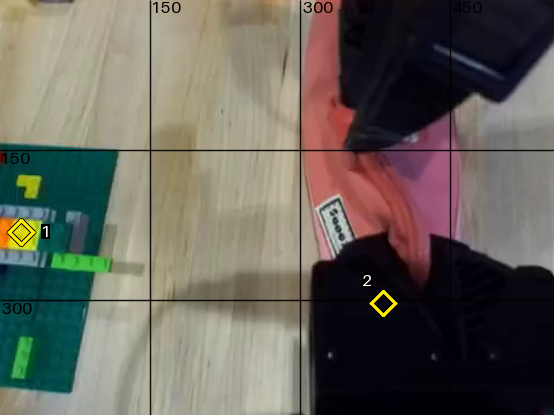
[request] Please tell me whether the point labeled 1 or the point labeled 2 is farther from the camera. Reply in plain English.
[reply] The point labeled 1 is further.
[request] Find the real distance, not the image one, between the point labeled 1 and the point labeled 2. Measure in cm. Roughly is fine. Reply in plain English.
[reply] Somewhere around 20 centimetres.
